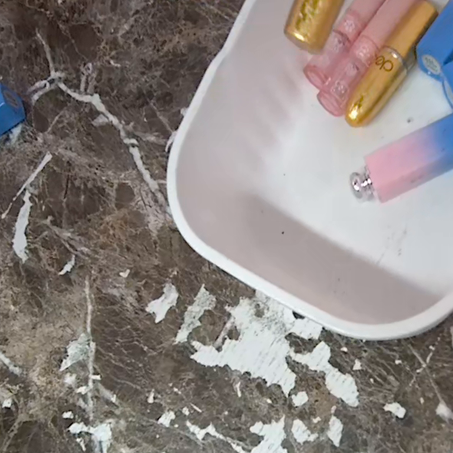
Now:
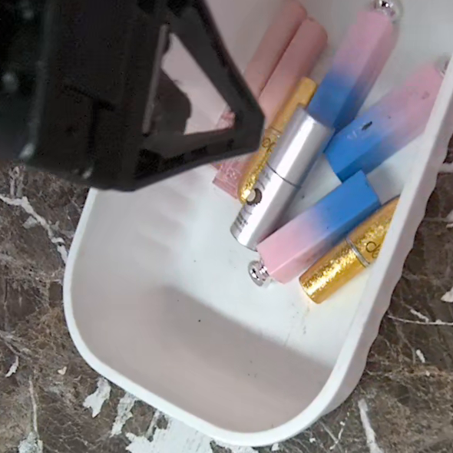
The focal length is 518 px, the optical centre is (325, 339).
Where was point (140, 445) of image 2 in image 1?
[207, 355]
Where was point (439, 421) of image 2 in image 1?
out of view
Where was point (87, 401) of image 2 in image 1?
[150, 306]
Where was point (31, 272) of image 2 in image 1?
[97, 170]
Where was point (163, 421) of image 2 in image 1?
[234, 332]
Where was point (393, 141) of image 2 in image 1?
out of view
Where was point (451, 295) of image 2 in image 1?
out of view
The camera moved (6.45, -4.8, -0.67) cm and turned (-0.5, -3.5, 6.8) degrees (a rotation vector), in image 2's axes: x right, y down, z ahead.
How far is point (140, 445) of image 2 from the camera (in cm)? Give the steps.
In image 1: (207, 355)
Lens distortion: small, but non-square pixels can throw off triangulation
Depth by eye: about 32.1 cm
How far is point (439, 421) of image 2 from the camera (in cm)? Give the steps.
In image 1: out of view, so can't triangulate
Depth by eye: about 26.1 cm
